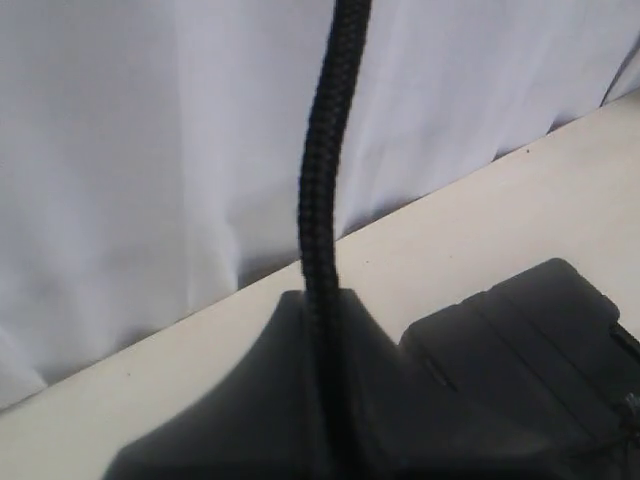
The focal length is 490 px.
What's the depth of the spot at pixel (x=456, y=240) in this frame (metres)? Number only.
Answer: 0.608
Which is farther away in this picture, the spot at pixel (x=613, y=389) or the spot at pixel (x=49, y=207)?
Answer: spot at pixel (x=613, y=389)
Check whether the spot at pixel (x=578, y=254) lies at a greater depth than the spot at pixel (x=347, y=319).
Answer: Yes
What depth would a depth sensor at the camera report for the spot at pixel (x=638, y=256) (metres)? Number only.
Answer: 0.628
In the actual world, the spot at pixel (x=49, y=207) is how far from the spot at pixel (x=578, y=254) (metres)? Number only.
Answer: 0.580
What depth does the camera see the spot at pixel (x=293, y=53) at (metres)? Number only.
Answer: 0.358
